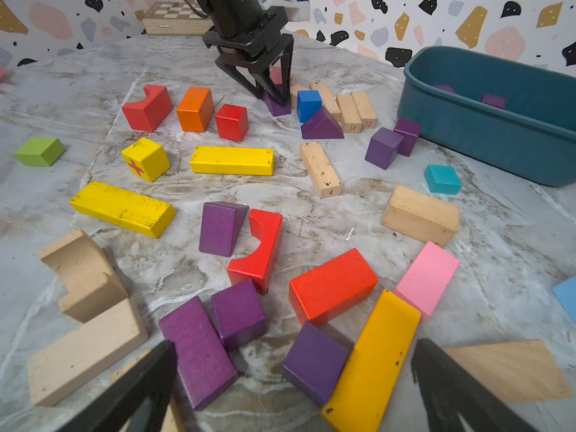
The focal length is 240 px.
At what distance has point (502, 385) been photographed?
14.6 cm

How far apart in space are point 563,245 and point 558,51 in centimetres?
33.4

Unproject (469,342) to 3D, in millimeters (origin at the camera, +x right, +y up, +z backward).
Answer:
(134, -87, -174)

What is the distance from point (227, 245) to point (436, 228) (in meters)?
0.18

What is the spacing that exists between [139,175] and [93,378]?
0.590ft

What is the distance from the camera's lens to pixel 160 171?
27.2cm

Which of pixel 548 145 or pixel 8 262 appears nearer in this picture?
pixel 8 262

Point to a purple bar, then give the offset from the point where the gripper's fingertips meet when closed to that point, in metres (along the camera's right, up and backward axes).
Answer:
(199,351), offset (-0.060, -0.030, -0.060)

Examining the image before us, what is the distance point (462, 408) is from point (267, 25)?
320 millimetres

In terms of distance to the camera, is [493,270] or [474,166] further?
[474,166]

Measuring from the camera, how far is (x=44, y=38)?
0.50 meters

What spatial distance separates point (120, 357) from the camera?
16.6 cm

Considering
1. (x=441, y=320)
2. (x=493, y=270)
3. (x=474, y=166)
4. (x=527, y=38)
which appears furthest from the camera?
(x=527, y=38)

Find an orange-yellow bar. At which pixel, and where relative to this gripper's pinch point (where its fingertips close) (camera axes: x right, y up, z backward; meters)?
(374, 359), offset (0.051, -0.035, -0.057)

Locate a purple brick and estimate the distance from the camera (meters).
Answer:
(277, 107), 0.349 meters

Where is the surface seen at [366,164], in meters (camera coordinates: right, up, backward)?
(0.097, 0.059, -0.294)

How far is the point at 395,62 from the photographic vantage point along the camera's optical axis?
0.52 metres

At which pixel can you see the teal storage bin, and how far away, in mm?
(516, 143), 260 mm

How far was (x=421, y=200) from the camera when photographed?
0.22m

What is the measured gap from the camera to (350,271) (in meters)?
0.17

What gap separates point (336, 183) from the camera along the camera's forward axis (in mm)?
253
